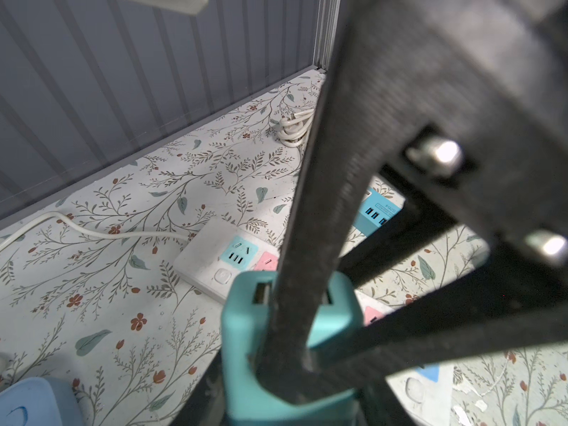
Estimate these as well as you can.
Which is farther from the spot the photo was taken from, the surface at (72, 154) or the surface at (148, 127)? The surface at (148, 127), it's more distant.
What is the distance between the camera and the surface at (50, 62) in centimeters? Estimated at 31.8 centimetres.
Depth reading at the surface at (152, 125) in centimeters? 45.6 centimetres.
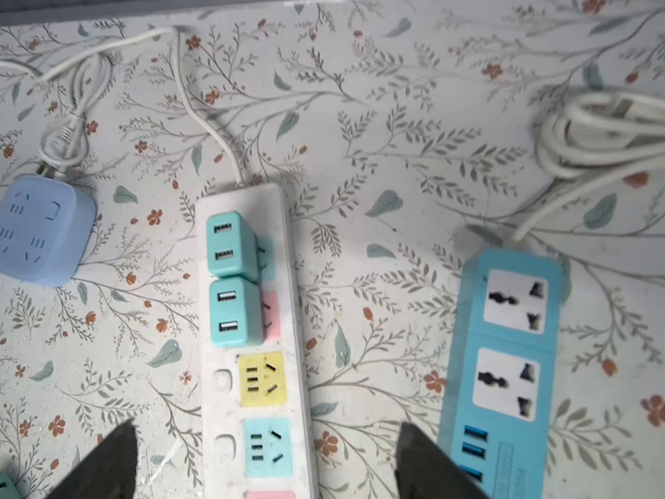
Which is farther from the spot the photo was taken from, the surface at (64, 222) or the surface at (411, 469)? The surface at (64, 222), it's more distant.
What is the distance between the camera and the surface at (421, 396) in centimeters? Estimated at 25.4 centimetres.
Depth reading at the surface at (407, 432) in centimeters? 9.7 centimetres.
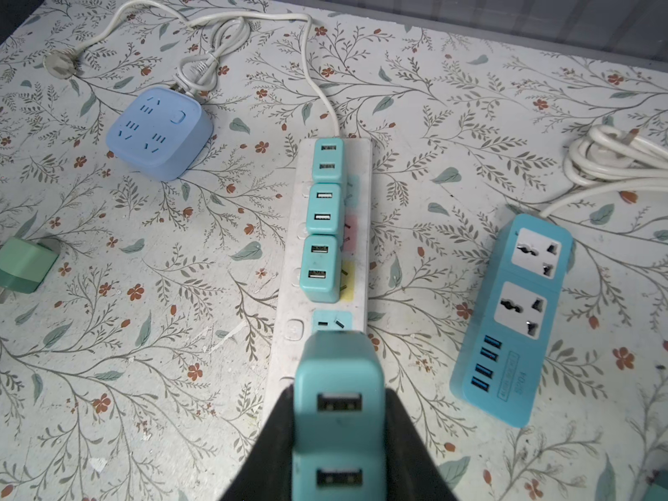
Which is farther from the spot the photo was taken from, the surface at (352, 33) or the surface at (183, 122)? The surface at (352, 33), it's more distant.
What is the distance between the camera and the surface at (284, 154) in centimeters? Estimated at 33.3 centimetres.
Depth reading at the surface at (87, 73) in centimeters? 41.7 centimetres.
